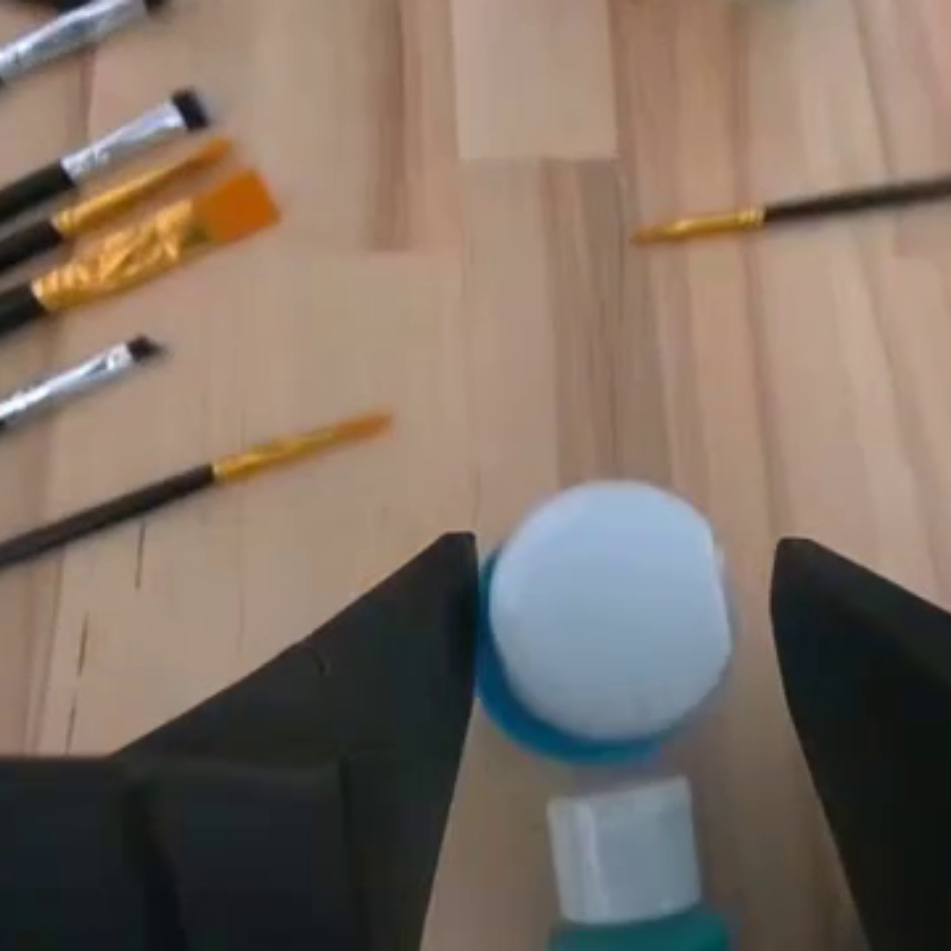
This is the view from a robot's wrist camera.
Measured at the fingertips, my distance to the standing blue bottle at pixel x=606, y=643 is 16 millimetres.
